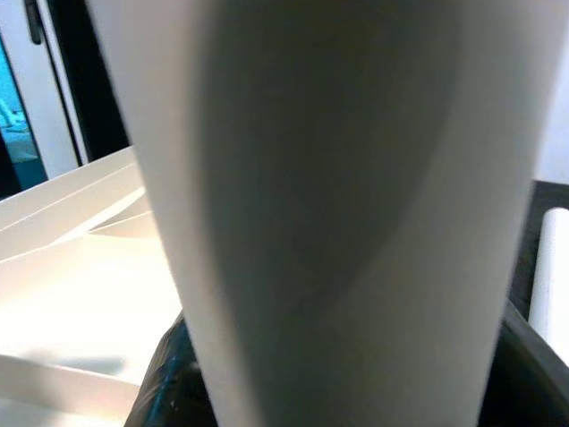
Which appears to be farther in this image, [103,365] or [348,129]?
[103,365]

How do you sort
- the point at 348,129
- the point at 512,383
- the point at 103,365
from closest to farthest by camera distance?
the point at 348,129
the point at 512,383
the point at 103,365

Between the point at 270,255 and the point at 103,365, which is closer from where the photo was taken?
the point at 270,255

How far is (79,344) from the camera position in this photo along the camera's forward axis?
0.203 metres

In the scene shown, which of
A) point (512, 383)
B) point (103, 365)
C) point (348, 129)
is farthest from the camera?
point (103, 365)

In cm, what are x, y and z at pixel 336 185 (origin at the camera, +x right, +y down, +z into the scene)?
(0.6, -0.3, 4.2)

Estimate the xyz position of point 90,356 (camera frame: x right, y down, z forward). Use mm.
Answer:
(-105, 78, 196)

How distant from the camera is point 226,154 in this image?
4.2cm

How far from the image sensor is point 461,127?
4.2 centimetres

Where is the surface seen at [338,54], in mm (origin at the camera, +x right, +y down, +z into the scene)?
(6, -17, 37)

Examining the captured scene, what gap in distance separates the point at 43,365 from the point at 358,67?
199mm

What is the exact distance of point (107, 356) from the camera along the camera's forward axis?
198 millimetres

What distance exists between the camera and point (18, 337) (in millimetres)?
202

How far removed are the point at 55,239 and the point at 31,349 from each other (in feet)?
0.398

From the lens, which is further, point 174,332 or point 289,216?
point 174,332

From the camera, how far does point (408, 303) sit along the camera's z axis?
0.160 ft

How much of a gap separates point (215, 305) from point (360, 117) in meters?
0.034

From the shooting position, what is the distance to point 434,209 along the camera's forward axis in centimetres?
4.5

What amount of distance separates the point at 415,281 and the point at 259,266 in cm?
2.1

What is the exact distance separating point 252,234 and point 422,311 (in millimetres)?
26

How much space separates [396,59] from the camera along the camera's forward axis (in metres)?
0.038

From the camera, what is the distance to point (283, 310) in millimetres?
49
